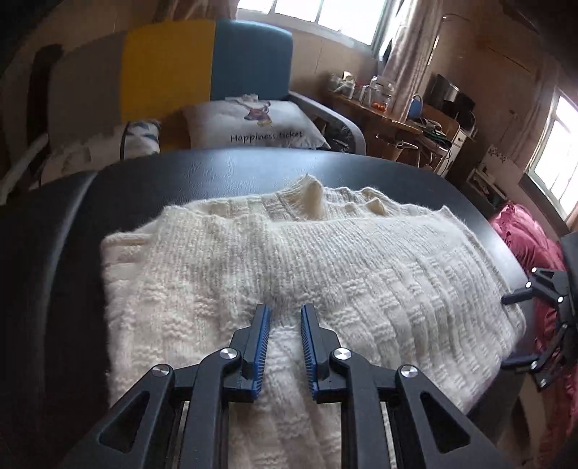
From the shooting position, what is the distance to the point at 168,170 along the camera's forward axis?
0.26 meters

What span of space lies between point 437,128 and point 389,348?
191.2 cm

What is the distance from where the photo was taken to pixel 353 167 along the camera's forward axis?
376 millimetres

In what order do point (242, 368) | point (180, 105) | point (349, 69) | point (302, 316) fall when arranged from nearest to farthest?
1. point (242, 368)
2. point (302, 316)
3. point (180, 105)
4. point (349, 69)

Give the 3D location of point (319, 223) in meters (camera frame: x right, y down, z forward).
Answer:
(0.029, -0.023, 0.187)

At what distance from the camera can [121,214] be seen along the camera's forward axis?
0.646 feet

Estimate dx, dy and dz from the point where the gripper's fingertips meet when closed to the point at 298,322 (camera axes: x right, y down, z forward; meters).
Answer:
(0.008, 0.006, -0.009)

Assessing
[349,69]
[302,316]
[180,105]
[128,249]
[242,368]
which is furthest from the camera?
[349,69]

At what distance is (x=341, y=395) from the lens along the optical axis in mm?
65

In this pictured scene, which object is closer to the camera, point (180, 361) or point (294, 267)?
point (180, 361)

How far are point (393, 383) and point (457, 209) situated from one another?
0.52m

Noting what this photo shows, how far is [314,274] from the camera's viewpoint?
142mm

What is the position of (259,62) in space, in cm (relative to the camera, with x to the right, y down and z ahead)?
(-10.8, -79.6, 68.4)

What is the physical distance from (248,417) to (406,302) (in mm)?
123

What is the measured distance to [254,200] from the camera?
21.5 centimetres

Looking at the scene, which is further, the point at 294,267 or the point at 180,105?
the point at 180,105

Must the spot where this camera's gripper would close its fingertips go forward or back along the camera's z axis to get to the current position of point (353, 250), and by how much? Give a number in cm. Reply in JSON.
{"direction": "forward", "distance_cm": 3.4}

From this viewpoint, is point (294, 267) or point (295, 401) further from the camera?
point (294, 267)

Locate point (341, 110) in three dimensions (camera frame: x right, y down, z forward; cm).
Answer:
(33.9, -85.5, 112.7)

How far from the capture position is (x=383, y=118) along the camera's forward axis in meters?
0.91

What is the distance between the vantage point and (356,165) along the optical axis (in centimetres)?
38.8

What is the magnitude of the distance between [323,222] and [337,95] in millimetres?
1251

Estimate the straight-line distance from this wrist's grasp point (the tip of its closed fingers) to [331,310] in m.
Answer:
0.03

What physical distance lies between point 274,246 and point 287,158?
23.6cm

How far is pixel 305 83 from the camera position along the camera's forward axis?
1.04m

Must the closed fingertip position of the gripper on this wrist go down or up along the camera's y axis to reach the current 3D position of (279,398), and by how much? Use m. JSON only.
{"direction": "down", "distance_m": 0.037}

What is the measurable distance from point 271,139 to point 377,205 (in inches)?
22.66
